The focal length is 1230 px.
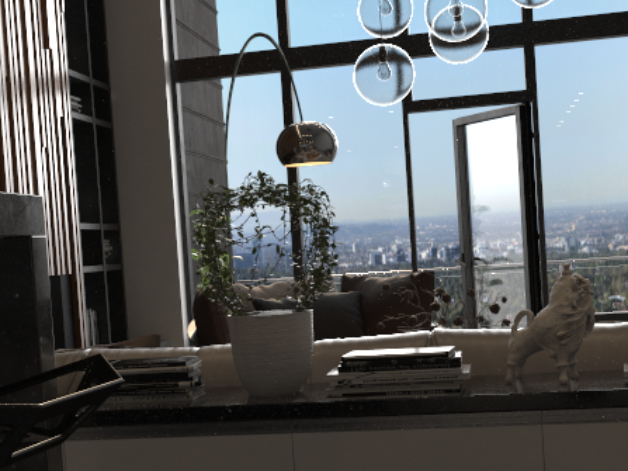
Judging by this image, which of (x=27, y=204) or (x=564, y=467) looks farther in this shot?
(x=564, y=467)

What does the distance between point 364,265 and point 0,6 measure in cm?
355

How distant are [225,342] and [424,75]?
10.6 feet

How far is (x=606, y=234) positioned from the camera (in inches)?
349

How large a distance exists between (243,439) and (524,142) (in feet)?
20.7

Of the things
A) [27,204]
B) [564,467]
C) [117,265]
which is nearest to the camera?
[27,204]

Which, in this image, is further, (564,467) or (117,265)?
(117,265)

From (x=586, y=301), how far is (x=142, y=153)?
250 inches

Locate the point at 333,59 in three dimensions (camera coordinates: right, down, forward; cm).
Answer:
(13, -126, 900)

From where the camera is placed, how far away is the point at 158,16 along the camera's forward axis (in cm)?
901

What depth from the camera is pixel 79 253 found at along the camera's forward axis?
754 cm

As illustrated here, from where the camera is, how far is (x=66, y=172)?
7.46 metres

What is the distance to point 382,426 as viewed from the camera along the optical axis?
291cm

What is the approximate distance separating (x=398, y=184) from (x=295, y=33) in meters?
1.34

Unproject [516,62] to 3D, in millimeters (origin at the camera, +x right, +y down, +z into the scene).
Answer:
(1407, -1205, 8935)

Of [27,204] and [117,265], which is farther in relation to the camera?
[117,265]

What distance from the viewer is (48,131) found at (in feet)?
23.4

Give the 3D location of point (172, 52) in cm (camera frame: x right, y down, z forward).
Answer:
(-106, -135, 916)

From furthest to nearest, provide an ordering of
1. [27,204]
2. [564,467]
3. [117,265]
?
1. [117,265]
2. [564,467]
3. [27,204]

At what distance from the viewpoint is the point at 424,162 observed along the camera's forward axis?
26.4 meters

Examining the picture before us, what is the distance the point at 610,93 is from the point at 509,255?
132 centimetres

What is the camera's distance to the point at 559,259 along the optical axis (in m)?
8.90

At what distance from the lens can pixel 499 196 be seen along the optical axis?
9234mm
